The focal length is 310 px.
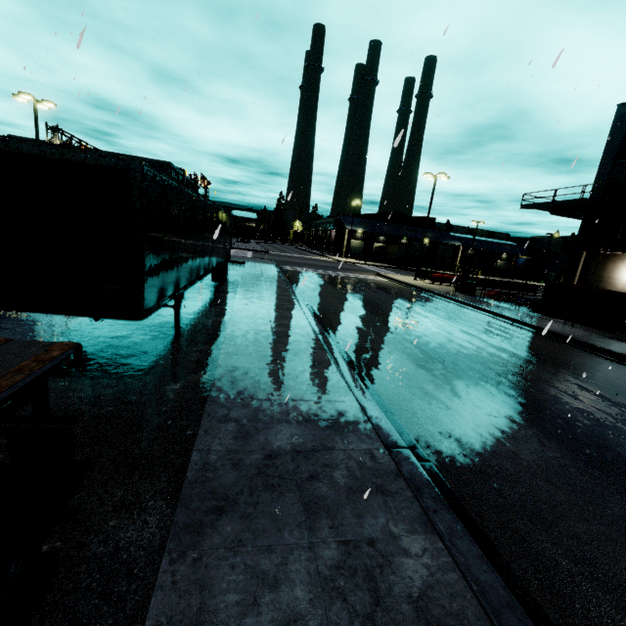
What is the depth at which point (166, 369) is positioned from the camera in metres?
6.74

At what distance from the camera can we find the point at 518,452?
509 centimetres

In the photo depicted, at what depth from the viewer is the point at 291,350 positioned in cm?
751

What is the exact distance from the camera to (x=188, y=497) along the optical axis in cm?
312

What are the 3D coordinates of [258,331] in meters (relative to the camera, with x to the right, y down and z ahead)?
(-1.50, 0.50, 8.66)

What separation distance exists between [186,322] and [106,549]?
767 cm

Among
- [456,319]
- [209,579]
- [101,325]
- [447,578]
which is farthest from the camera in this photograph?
[456,319]

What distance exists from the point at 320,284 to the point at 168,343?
1441 centimetres

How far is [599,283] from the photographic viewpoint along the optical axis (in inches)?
908

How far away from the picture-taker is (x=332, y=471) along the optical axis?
3723 millimetres

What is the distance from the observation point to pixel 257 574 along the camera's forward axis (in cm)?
250

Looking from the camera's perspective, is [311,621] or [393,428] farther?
[393,428]

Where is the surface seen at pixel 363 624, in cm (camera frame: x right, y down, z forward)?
(36, 225, 226)

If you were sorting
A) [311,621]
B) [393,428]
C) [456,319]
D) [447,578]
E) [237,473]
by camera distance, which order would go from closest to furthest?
[311,621], [447,578], [237,473], [393,428], [456,319]

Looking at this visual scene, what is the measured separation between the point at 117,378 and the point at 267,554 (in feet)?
16.1

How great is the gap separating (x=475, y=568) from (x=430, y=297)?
20.9 meters

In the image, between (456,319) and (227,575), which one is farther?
(456,319)

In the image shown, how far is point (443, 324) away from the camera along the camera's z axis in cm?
1404

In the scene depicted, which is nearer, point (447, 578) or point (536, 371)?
point (447, 578)

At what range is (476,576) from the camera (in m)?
2.69

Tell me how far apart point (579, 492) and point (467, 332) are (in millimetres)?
9368

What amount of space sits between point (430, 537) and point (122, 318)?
586 centimetres

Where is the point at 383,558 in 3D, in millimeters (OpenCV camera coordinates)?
(627, 2166, 2768)
